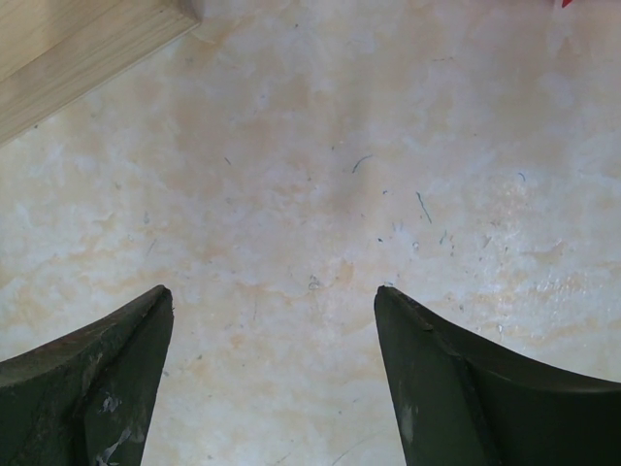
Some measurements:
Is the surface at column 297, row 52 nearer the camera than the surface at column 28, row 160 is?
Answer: Yep.
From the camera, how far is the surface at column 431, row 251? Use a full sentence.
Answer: The surface at column 431, row 251 sits 0.309 m from the camera.
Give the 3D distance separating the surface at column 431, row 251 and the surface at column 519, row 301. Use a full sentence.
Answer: The distance of the surface at column 431, row 251 from the surface at column 519, row 301 is about 0.070 m.
